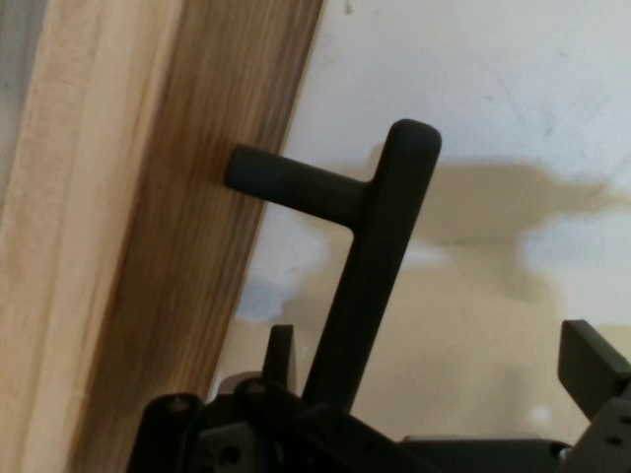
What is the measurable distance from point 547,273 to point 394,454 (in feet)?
0.463

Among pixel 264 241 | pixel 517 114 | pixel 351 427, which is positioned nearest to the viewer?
pixel 351 427

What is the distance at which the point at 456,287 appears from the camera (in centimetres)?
22.6

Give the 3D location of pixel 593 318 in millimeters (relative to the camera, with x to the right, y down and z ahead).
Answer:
(100, 30, 217)

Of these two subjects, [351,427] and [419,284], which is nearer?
[351,427]

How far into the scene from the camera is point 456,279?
0.226 meters

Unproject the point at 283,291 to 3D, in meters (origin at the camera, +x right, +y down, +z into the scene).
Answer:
(-0.013, 0.023, 0.241)

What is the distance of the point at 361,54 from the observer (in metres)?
0.225

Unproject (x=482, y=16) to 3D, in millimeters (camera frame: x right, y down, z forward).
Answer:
(59, -79, 215)

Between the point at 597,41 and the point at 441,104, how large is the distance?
56mm

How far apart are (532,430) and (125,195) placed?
0.176m

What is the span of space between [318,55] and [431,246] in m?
0.085

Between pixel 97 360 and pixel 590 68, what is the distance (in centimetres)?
18.4

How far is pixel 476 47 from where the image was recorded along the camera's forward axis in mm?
217

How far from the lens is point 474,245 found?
223 mm

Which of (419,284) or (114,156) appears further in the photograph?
(419,284)

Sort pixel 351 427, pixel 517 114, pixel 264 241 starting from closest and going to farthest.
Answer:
pixel 351 427
pixel 517 114
pixel 264 241

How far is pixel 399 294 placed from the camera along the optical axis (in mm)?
231

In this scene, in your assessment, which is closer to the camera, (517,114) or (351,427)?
(351,427)

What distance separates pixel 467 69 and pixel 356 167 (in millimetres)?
53

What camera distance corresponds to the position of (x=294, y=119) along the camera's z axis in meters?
0.233

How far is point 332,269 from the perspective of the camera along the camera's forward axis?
0.236 m

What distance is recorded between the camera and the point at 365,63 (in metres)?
0.225
